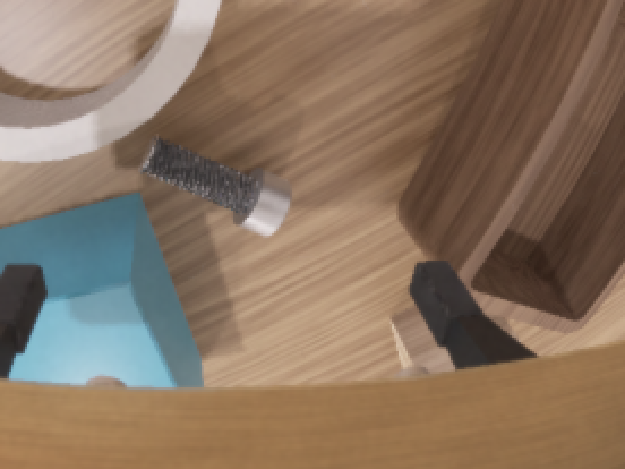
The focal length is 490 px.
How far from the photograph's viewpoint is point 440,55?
146 millimetres

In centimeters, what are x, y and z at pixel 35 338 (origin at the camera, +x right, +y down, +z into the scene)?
(-6.9, 2.8, 10.9)

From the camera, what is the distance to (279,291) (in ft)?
0.589

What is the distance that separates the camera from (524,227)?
0.628 feet

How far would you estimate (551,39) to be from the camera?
4.74 inches

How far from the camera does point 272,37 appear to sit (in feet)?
0.427

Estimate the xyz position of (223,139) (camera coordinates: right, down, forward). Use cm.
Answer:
(-2.6, -2.8, 14.3)

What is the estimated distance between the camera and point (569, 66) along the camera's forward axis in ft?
0.372

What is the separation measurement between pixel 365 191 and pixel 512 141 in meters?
0.054

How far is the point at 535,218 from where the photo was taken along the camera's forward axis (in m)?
0.191

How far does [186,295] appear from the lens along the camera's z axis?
0.560 feet
